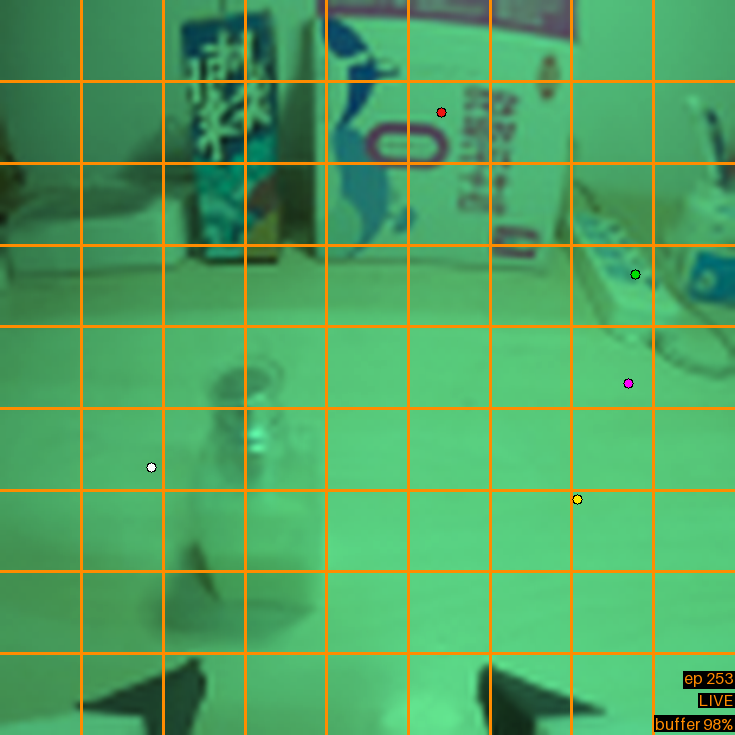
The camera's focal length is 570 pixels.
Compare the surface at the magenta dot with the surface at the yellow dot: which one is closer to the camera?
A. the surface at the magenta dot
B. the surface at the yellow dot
B

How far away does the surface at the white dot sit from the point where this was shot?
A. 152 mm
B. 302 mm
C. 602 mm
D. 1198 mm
B

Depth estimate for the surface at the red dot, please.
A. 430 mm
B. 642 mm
A

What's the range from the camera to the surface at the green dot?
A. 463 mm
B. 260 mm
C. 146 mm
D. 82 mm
A

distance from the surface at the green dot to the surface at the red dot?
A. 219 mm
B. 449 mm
A

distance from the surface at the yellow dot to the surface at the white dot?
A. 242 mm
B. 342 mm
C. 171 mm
A

